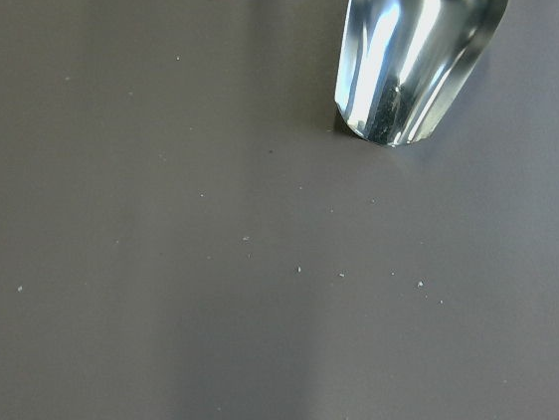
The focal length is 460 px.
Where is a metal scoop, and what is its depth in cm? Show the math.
Pixel: (430, 1)
Edges: (345, 26), (481, 50)
Apparent size = sqrt((481 - 345)^2 + (50 - 26)^2) = 138 px
Physical size: about 9.0 cm
Distance = focal length * physical size / apparent size = 460 * 9.0 / 138 = 30.0 cm
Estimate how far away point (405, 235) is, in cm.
31.2
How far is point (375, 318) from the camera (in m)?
0.308
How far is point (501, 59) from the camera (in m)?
0.321
